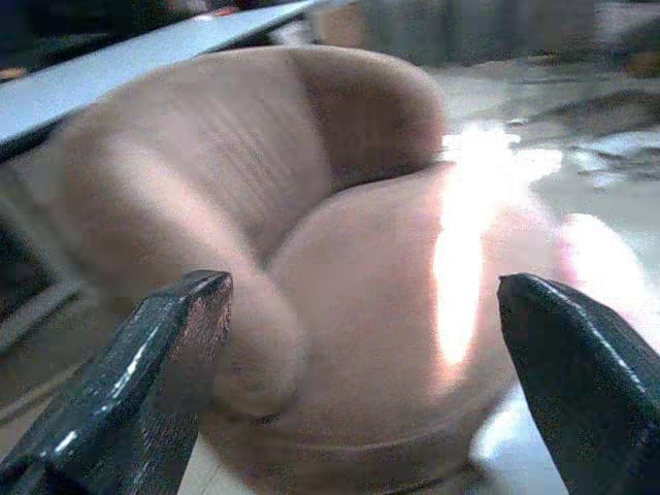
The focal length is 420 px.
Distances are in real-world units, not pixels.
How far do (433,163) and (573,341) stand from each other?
94.6 centimetres

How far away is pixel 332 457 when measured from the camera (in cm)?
52.5

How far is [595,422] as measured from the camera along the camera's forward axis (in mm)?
67

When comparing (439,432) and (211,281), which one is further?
(439,432)

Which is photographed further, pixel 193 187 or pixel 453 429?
pixel 193 187

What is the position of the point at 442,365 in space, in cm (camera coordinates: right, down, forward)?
(13.5, 14.4, 52.1)

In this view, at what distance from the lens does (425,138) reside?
0.942 meters

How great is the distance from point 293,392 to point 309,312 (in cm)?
13.5

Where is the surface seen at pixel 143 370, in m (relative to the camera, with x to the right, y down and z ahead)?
(-0.029, 0.018, 0.064)

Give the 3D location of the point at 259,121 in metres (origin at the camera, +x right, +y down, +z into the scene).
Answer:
(-0.144, -0.247, 0.811)

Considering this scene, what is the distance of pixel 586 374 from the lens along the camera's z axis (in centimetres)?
7.0

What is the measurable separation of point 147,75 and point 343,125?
39.5cm

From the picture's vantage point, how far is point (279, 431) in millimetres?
532

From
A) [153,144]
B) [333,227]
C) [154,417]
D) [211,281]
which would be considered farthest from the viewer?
[333,227]

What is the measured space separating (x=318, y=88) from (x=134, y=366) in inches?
35.67

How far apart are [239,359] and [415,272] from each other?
0.977 feet

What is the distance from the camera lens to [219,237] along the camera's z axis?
513mm

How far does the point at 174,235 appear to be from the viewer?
463mm

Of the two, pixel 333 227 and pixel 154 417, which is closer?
pixel 154 417

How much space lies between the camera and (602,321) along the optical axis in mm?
74

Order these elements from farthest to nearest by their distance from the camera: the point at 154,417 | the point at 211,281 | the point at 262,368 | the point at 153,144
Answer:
the point at 153,144 > the point at 262,368 > the point at 211,281 > the point at 154,417

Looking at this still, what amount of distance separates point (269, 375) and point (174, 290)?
0.430 m

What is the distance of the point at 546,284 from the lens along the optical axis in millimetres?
88
